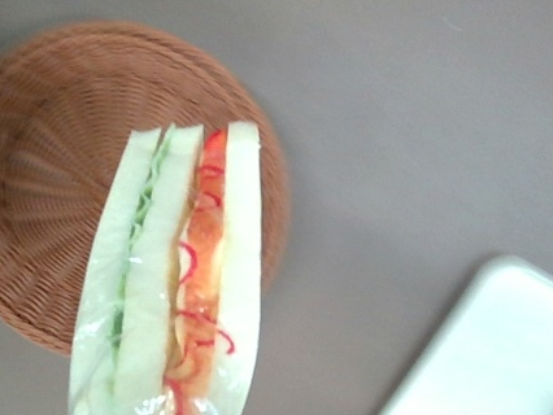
Question: How far back from the lens is the basket @ (43,180)? Round it.
Answer: The basket @ (43,180) sits about 43 centimeters away.

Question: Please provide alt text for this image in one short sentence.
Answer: A wrapped sandwich with colourful fillings is seen above a round brown wicker basket on a grey surface, with a white object in the corner.

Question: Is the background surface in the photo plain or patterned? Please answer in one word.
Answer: Plain

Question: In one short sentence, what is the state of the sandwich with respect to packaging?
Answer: The sandwich is covered in clear plastic wrapping.

Question: Tell me which of the spot at (218,257) and the spot at (383,1) sits nearer to the lens.
Answer: The spot at (218,257) is closest.

Question: Which lies at the greater depth: the spot at (95,123) or the spot at (127,267)?
Answer: The farther one is the spot at (95,123).

Question: please estimate depth for the spot at (336,151)
Round it.
Answer: That's 48 centimeters.

